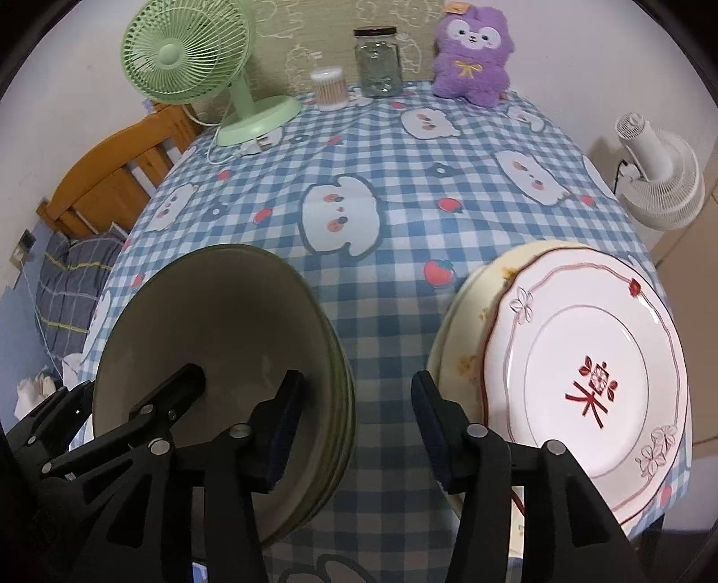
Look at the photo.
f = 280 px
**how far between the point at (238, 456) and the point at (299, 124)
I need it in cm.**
Close to 45.0 centimeters.

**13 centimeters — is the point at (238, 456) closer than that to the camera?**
yep

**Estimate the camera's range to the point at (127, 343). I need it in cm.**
Estimated at 11.8 centimeters.

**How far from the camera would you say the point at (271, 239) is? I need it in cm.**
Approximately 24.5 centimeters.

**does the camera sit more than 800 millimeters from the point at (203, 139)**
nope

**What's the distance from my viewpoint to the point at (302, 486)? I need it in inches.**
The camera is 3.0 inches from the point at (302, 486).

